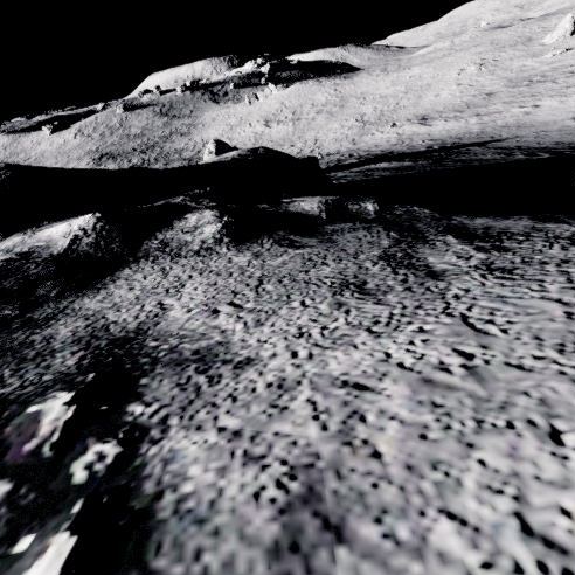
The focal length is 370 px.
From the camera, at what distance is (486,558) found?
0.67 meters

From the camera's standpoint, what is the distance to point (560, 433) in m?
0.88

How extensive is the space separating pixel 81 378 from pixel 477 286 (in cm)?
163

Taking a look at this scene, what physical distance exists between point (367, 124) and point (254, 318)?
162ft

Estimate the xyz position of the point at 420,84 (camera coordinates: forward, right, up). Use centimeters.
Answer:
(5170, 1782, 2762)

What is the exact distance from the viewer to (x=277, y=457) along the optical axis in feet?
3.08

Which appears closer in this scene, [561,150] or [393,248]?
[393,248]

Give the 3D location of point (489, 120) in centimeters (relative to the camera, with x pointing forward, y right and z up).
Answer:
(3001, 1554, 1298)

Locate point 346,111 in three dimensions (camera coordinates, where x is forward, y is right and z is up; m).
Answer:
(54.00, 8.28, 25.34)

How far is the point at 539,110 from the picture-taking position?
93.6 feet

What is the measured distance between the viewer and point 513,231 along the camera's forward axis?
2294 millimetres

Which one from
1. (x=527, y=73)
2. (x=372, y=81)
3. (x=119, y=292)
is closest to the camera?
(x=119, y=292)

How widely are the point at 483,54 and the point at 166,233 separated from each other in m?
63.8

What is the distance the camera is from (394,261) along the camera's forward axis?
82.5 inches

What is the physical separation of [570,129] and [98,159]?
242ft

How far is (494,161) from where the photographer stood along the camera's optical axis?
14.0 meters

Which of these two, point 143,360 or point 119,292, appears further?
point 119,292

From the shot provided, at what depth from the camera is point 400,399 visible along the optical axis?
3.49 ft

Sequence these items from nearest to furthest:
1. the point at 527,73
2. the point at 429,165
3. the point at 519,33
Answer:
the point at 429,165
the point at 527,73
the point at 519,33

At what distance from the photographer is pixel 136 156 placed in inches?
2672

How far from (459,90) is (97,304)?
5257 centimetres

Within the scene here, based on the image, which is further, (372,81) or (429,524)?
(372,81)

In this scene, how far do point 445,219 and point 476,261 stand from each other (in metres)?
1.12
